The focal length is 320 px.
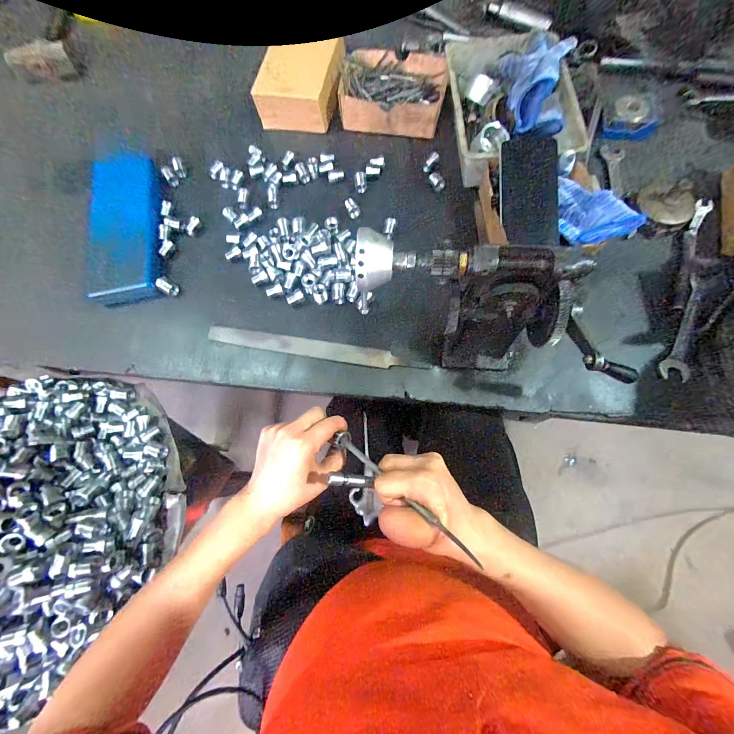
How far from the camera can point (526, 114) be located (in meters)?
0.448

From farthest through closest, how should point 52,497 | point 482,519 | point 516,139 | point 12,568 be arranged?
point 516,139, point 52,497, point 12,568, point 482,519

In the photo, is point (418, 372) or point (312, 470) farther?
point (418, 372)

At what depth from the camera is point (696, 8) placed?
1.797 ft

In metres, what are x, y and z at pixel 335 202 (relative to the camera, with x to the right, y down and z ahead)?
(-0.050, -0.264, 0.517)

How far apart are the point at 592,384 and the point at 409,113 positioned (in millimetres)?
494

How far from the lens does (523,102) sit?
0.443 m

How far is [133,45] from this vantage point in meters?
0.646

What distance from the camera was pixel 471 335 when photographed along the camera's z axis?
0.418 meters

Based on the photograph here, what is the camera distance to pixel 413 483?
267 millimetres

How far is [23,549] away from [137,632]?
216mm

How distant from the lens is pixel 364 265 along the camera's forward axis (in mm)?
265

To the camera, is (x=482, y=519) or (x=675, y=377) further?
(x=675, y=377)

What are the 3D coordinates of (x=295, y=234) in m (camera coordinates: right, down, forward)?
(-0.102, -0.189, 0.461)

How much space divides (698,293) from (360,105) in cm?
56.7

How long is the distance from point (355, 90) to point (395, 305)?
1.348ft

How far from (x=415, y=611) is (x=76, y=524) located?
1.260 ft

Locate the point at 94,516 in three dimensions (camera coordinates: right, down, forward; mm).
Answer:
(-320, 176, 378)

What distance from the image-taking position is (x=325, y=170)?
52.8 cm

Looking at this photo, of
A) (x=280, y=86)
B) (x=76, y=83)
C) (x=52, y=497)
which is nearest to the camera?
(x=52, y=497)

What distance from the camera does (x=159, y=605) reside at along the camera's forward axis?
262 millimetres

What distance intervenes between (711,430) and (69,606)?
79.9 centimetres

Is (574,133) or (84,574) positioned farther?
(574,133)
